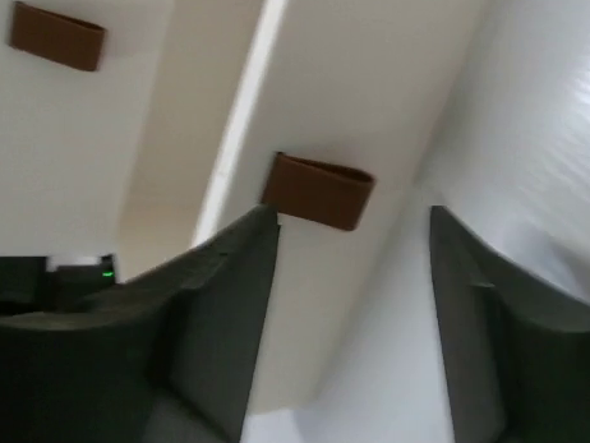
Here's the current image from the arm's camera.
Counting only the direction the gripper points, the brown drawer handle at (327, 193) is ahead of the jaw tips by 2 cm.
